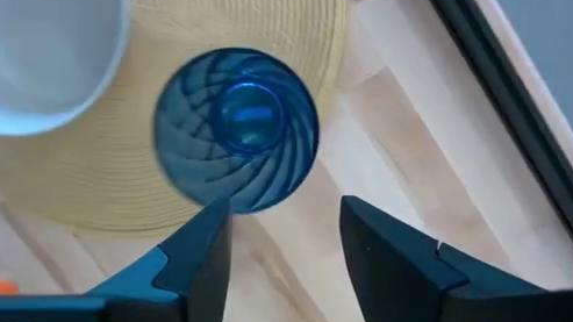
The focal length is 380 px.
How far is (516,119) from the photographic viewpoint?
0.307 m

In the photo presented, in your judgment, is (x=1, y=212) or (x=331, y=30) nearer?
(x=331, y=30)

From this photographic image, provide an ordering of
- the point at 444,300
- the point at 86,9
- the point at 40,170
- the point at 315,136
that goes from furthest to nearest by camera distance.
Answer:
the point at 40,170
the point at 86,9
the point at 315,136
the point at 444,300

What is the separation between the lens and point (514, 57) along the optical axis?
295 millimetres

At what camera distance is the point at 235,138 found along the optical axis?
20.4 cm

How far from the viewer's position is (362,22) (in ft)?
0.991

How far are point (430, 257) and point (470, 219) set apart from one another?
0.295 metres

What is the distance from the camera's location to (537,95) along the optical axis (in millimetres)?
302

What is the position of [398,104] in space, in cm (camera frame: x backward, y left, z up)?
(-31.5, -9.1, 4.7)

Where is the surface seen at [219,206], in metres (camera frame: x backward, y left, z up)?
(-0.096, 0.017, -0.012)

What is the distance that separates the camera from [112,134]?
0.309 metres

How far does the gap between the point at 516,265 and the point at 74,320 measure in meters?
0.389

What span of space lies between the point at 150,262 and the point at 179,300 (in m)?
0.014

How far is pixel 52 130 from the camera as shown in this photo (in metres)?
0.307

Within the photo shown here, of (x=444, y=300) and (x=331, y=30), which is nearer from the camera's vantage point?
(x=444, y=300)

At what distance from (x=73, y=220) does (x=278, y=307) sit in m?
0.199

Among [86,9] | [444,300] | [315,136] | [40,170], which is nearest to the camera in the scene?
[444,300]

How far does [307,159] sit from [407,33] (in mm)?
167

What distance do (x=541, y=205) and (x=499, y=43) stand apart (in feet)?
0.473

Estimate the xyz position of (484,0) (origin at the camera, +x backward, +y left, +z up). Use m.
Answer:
(-0.288, -0.147, 0.120)

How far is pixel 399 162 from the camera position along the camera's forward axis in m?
0.324

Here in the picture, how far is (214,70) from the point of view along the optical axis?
19.6cm
